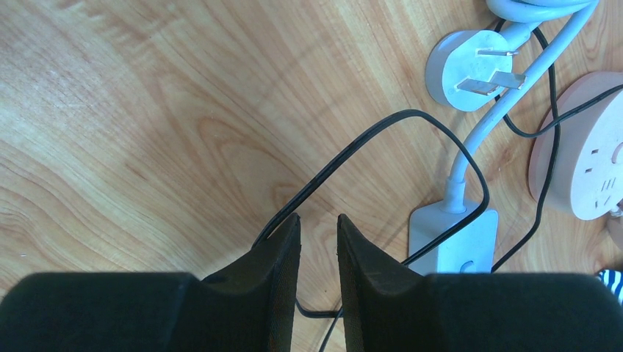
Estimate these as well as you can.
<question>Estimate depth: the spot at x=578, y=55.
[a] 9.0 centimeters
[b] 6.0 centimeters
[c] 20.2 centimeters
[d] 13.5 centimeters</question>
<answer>[c]</answer>
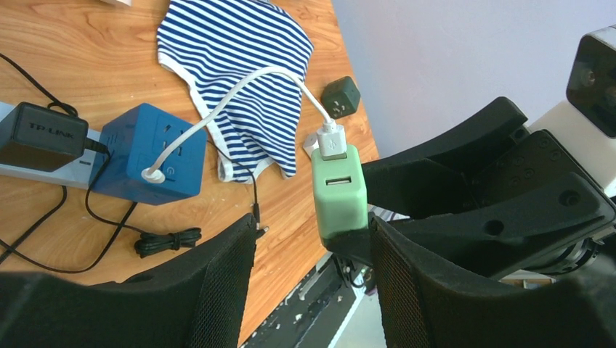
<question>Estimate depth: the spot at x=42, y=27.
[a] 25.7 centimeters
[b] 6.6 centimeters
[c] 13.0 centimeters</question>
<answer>[a]</answer>
